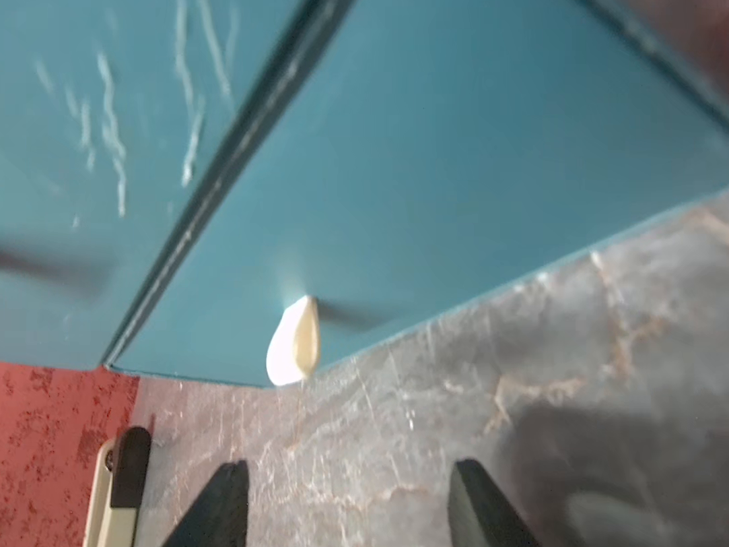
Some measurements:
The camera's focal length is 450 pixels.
From this vantage point, how far off is the surface at (292, 339)?
(1) 0.11 m
(2) 0.24 m
Answer: (1) 0.11 m
From this vantage point, how far off is the surface at (438, 327)?
(1) 0.14 m
(2) 0.10 m
Answer: (1) 0.14 m
From this vantage point, how far off is the surface at (719, 505)?
(1) 0.63 m
(2) 0.31 m
(3) 0.08 m
(4) 0.15 m
Answer: (3) 0.08 m
From this vantage point, how far off is the surface at (571, 162)?
(1) 0.12 m
(2) 0.07 m
Answer: (2) 0.07 m
From this vantage point, how far off is the surface at (41, 275)?
(1) 0.10 m
(2) 0.02 m
(3) 0.05 m
Answer: (1) 0.10 m
From this vantage point, how far off is the surface at (532, 496)?
(1) 0.17 m
(2) 0.06 m
(3) 0.10 m
(4) 0.04 m
Answer: (3) 0.10 m
What's the depth of the surface at (690, 538) in this frame?
(1) 0.13 m
(2) 0.08 m
(3) 0.05 m
Answer: (2) 0.08 m
How far are the surface at (532, 496) and the surface at (438, 327) from each other?
(1) 0.09 m
(2) 0.02 m
(3) 0.05 m
(4) 0.18 m
Answer: (3) 0.05 m
